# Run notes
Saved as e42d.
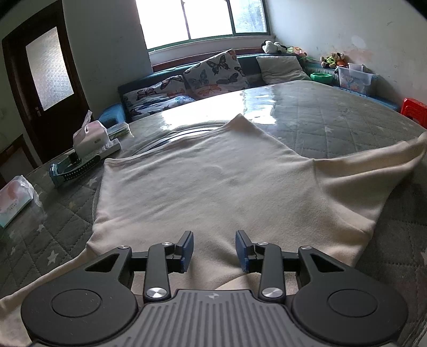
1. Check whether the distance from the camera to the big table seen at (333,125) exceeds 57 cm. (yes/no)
no
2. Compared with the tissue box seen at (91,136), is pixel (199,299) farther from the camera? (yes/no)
no
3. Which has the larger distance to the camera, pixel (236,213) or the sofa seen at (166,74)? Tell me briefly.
The sofa seen at (166,74).
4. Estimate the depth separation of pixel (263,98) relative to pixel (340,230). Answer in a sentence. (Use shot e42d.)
Pixel (263,98) sits 36.2 cm further back.
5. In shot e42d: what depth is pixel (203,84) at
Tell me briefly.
About 182.5 cm.
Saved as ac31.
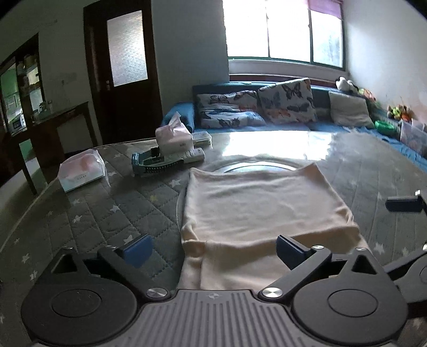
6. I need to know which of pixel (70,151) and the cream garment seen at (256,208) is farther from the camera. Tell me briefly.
Pixel (70,151), I'd say.
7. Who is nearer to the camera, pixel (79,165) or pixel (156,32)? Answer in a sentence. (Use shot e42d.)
That would be pixel (79,165).
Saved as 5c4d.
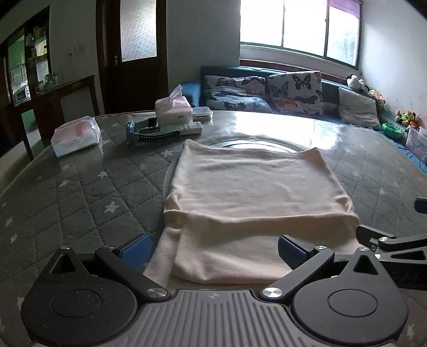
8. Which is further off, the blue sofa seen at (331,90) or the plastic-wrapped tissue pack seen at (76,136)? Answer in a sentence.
The blue sofa is farther.
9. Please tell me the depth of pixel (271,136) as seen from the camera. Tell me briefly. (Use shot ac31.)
Maybe 60.9 cm.
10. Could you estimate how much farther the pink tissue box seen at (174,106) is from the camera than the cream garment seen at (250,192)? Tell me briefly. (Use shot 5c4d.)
About 15.9 cm.
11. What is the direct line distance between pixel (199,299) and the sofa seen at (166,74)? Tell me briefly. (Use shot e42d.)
~212.9 cm
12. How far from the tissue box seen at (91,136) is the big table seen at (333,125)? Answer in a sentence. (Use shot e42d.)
I'd say 52.2 cm.
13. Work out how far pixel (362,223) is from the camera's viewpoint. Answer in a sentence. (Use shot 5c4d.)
It's 23.6 cm away.
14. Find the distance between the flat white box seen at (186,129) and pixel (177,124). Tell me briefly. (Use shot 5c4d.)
Somewhere around 4.1 cm.
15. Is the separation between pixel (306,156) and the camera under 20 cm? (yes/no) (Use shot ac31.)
no
